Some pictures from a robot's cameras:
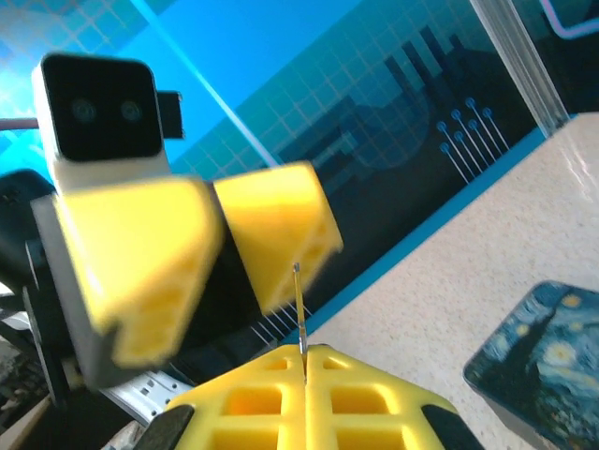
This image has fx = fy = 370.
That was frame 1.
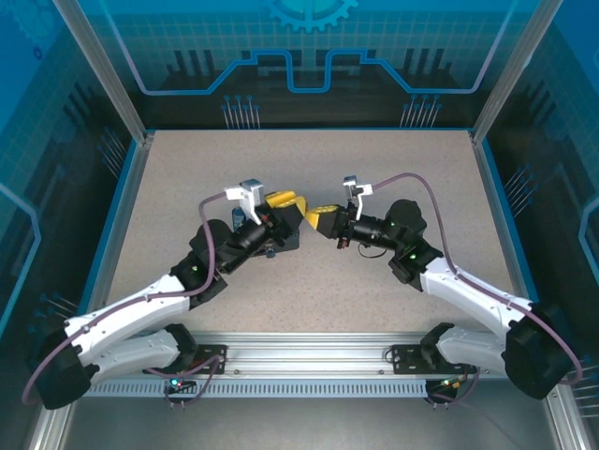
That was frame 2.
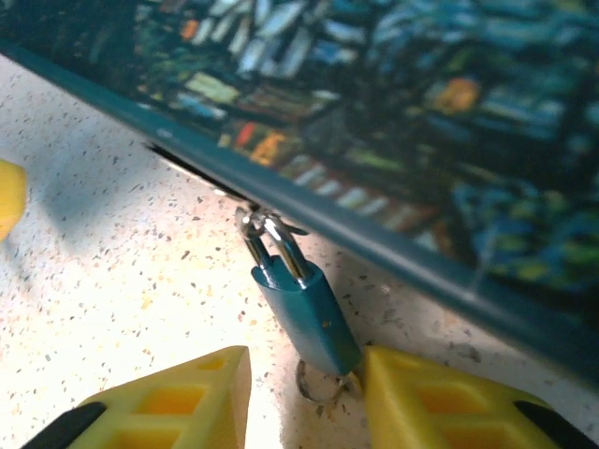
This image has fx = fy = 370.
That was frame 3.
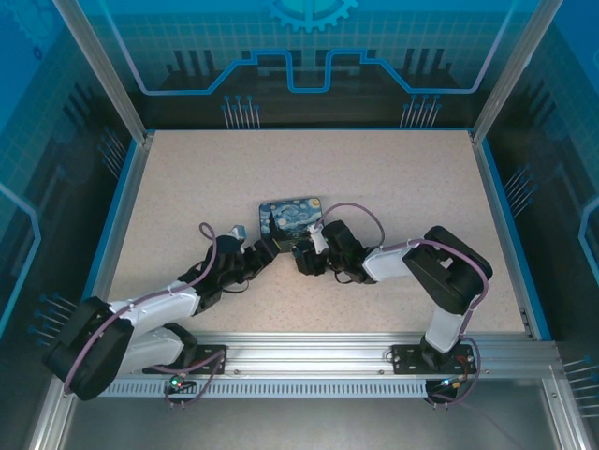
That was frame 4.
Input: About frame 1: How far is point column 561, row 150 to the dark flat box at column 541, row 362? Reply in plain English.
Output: approx 0.488 meters
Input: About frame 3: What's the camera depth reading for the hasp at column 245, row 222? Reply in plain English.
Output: Depth: 0.074 meters.
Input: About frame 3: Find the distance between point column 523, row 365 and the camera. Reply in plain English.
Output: Approximately 0.083 meters.
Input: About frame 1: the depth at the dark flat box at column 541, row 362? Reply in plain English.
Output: It's roughly 0.294 meters from the lens.
